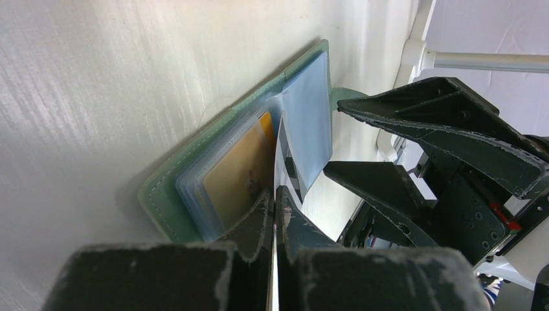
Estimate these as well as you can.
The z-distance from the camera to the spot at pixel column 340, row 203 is thirty-two centimetres.
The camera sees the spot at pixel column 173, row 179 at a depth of ten centimetres.
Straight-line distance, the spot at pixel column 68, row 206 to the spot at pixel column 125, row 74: four centimetres.
